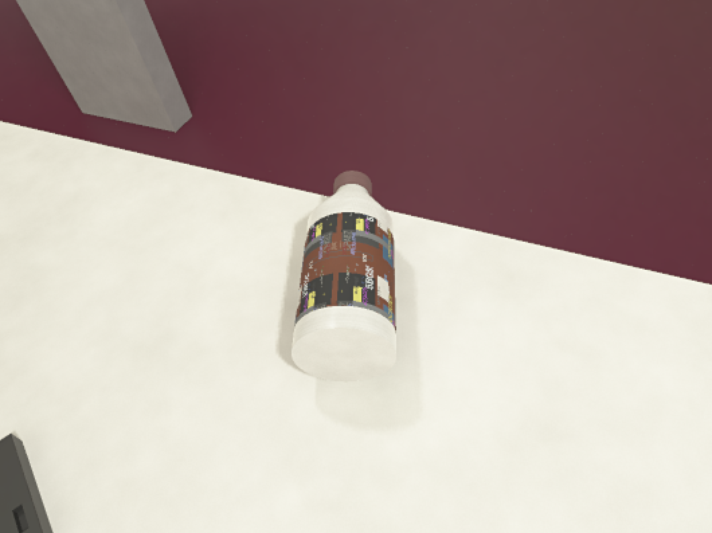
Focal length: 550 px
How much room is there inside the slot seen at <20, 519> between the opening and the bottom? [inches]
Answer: 0.2 inches
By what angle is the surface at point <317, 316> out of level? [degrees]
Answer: 22 degrees
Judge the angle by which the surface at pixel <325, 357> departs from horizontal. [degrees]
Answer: 90 degrees
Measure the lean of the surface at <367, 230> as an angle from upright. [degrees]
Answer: 59 degrees
